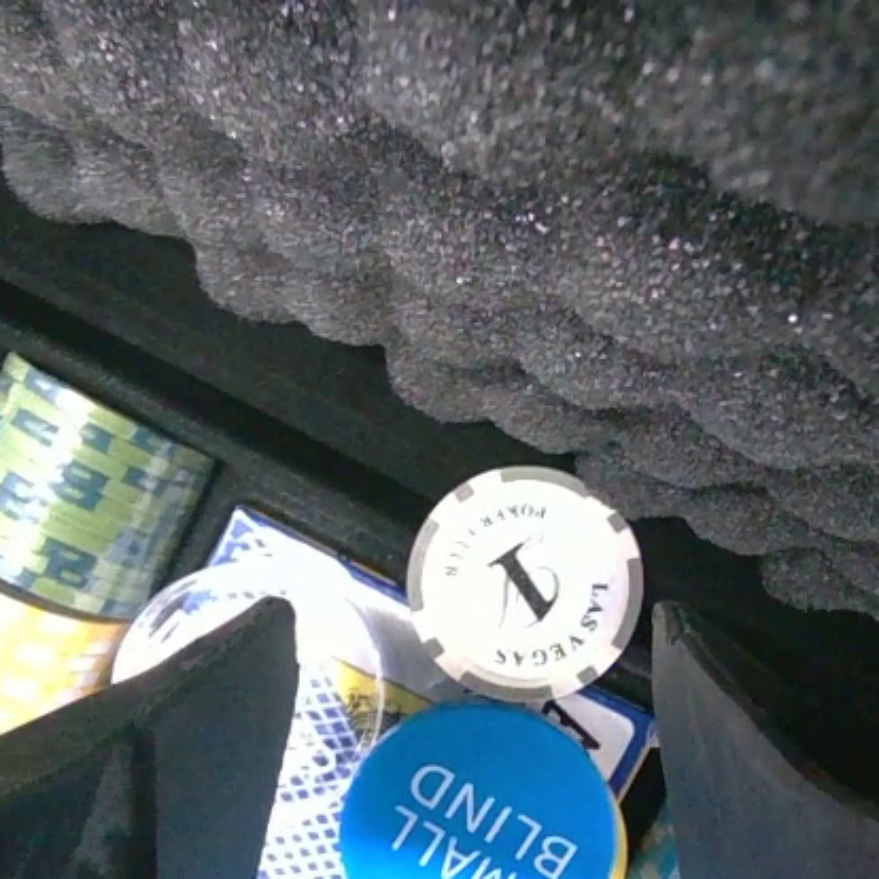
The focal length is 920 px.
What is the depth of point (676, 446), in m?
0.121
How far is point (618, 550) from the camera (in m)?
0.156
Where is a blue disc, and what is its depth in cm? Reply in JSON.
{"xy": [478, 826], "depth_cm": 16.5}
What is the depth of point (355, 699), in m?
0.171
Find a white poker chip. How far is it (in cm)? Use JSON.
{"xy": [523, 572], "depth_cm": 15.6}
